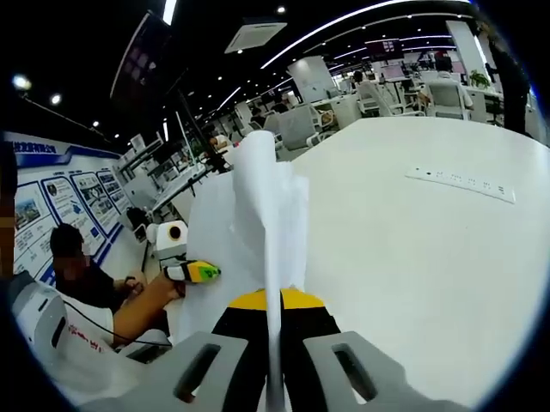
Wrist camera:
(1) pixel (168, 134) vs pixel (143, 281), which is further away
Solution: Pixel (168, 134)
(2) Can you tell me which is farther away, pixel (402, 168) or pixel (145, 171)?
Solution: Pixel (145, 171)
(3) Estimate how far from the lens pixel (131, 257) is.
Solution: ~209 cm
